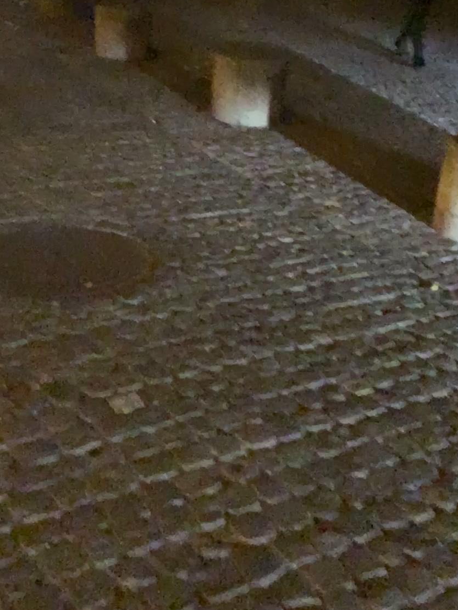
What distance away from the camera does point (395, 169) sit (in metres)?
4.81

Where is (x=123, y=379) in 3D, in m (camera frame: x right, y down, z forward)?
(-0.31, 0.22, 2.65)

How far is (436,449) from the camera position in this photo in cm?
245

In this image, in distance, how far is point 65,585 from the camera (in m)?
1.89

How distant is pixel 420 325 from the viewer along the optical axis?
3.14 metres

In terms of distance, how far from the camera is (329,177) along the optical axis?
4727 mm

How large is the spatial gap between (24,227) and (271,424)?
166 cm

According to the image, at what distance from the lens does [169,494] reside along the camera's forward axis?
218 centimetres

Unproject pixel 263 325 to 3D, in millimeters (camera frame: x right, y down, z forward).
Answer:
(119, 71, 3031)

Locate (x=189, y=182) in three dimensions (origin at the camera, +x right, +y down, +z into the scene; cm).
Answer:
(-20, -62, 442)

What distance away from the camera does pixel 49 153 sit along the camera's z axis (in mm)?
4663

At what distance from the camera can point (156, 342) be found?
2868 millimetres

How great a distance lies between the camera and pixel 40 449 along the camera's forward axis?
7.59 feet

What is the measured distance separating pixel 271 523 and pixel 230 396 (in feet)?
1.86
